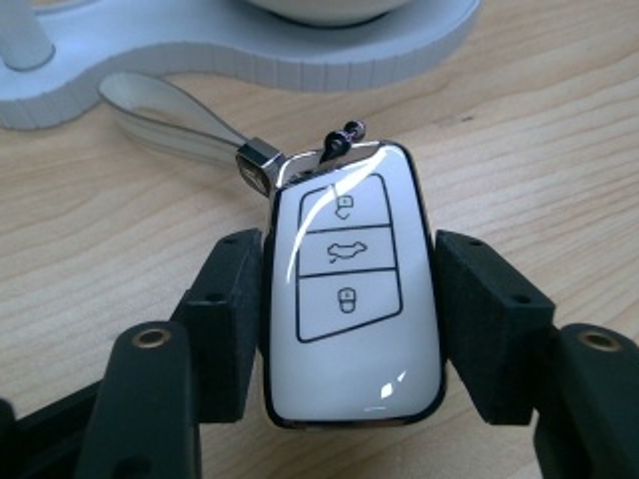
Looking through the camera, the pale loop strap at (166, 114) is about 6.6 in away.
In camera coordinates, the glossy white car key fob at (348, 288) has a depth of 3.7 in.
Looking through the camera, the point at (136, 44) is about 7.1 in away.
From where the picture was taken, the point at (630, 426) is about 2.0 in away.
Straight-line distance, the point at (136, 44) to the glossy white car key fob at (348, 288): 5.9 in.
